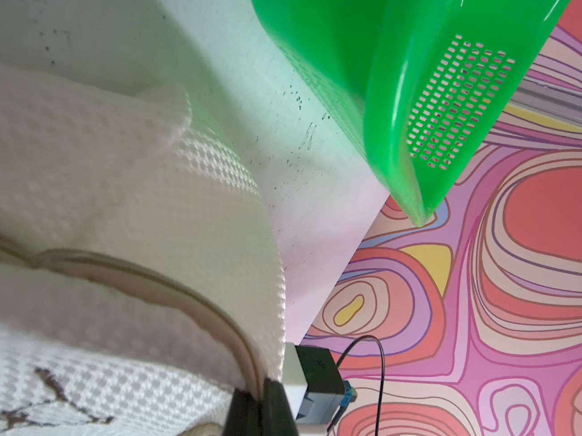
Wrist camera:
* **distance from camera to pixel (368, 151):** 10 centimetres.
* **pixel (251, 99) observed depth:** 18 centimetres.
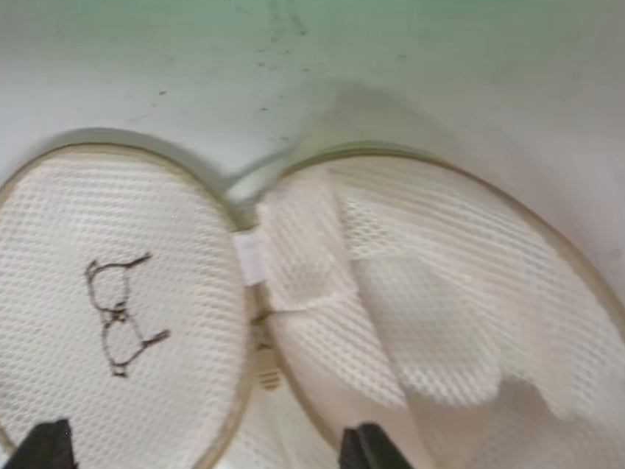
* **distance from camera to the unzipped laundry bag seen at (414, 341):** 27 centimetres.
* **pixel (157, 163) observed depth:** 25 centimetres.
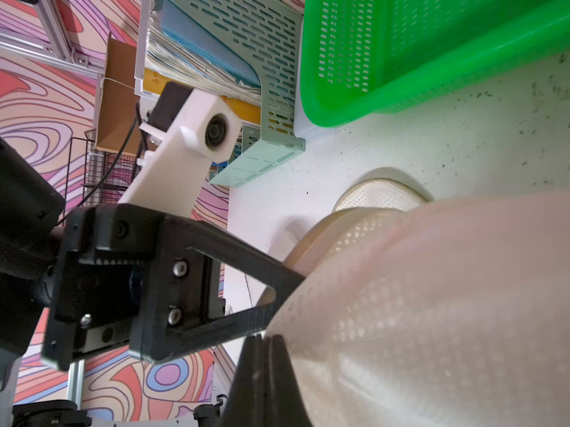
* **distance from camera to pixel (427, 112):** 26 centimetres.
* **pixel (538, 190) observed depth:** 19 centimetres.
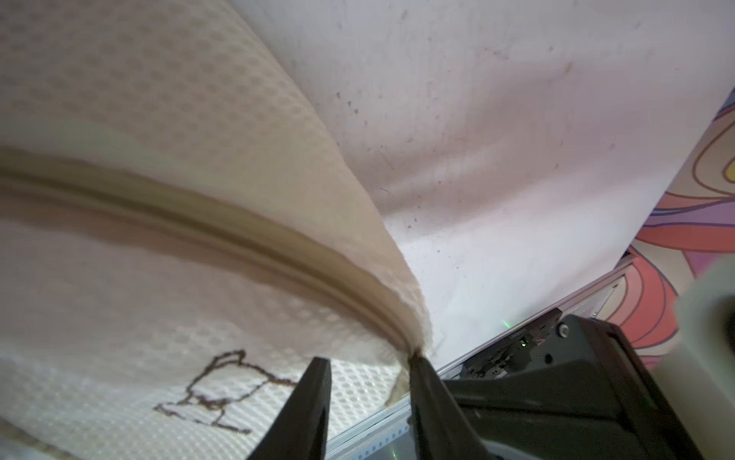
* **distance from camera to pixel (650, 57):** 20 centimetres.
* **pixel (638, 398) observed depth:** 11 centimetres.
